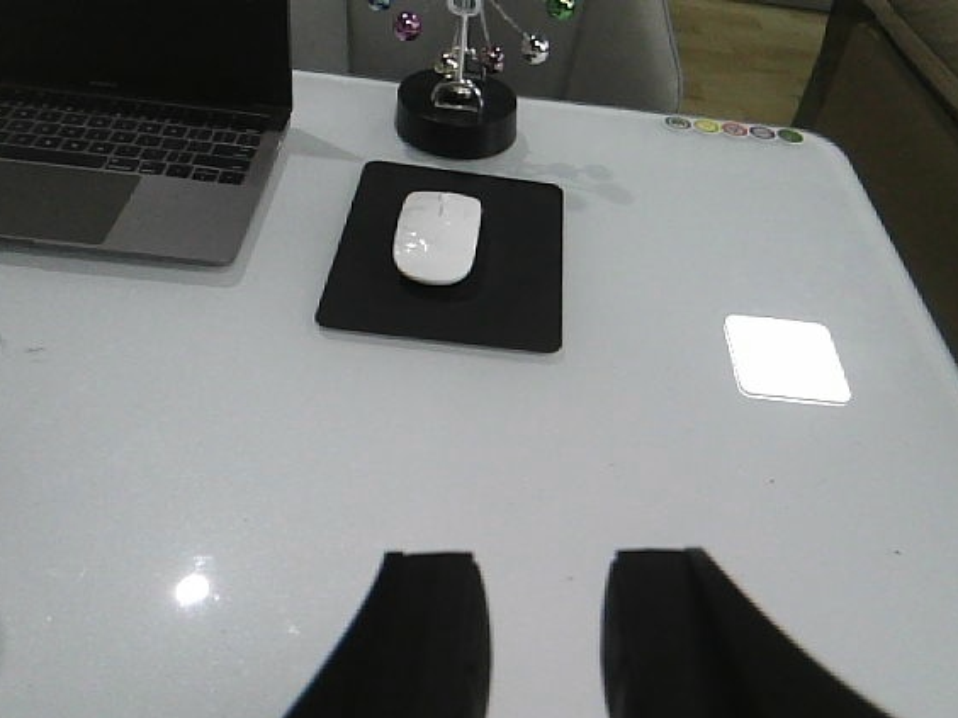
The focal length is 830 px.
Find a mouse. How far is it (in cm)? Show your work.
Position in the image: (435, 241)
Opposite edges: (394, 230), (476, 244)
Span in the image = sqrt((476 - 394)**2 + (244 - 230)**2) = 83 px
True span ~ 5.9 cm
Depth = focal length * true span / span in the image = 830 * 5.9 / 83 = 59.0 cm
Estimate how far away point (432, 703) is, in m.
0.077
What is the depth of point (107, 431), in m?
0.465
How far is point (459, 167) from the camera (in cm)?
70.4
